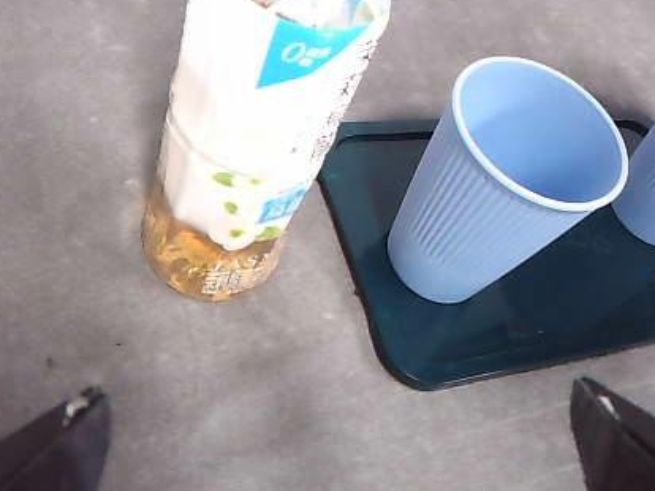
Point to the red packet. can't see any red packet
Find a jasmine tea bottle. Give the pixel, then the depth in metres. column 269, row 87, 0.222 m
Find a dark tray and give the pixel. column 537, row 327
